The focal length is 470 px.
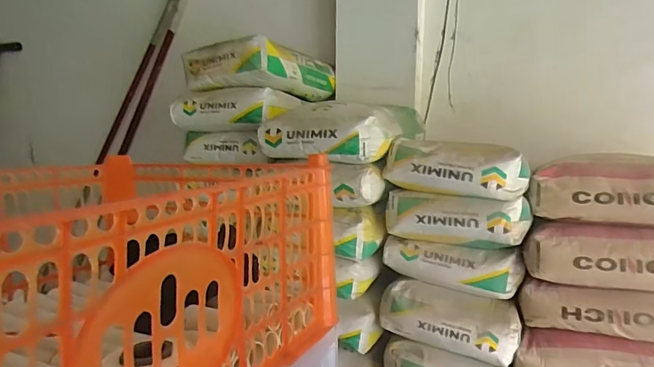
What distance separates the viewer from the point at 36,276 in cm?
17.7

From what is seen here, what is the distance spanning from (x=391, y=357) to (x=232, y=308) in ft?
3.555

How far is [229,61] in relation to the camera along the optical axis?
1478mm

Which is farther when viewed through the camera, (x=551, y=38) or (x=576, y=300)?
(x=551, y=38)

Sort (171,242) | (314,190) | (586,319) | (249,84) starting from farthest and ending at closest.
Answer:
1. (249,84)
2. (586,319)
3. (314,190)
4. (171,242)

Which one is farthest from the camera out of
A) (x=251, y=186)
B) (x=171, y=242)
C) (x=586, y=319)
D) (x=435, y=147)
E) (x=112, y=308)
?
(x=435, y=147)

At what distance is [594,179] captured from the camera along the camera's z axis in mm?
1137

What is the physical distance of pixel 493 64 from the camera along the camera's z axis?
5.415ft

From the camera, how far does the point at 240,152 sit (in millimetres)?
1493

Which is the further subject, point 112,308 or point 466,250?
point 466,250

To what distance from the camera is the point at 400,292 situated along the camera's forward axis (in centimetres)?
126.6

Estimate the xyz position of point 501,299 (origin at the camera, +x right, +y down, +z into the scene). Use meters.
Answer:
(0.447, 0.299, 1.207)

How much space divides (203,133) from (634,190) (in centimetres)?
121.1

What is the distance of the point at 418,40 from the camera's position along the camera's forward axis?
1.675m

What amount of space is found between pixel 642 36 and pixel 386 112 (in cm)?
89.0

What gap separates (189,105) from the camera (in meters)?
1.494

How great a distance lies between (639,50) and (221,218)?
1.716 m

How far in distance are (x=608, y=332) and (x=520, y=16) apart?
1.035 metres

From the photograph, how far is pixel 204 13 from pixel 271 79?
0.953 meters

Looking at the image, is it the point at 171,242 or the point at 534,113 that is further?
the point at 534,113

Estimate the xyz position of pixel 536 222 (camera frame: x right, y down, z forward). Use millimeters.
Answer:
(531, 100, 1197)

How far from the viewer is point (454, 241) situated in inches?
48.00

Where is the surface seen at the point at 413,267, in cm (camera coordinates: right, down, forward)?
(22.9, 22.5, 125.2)
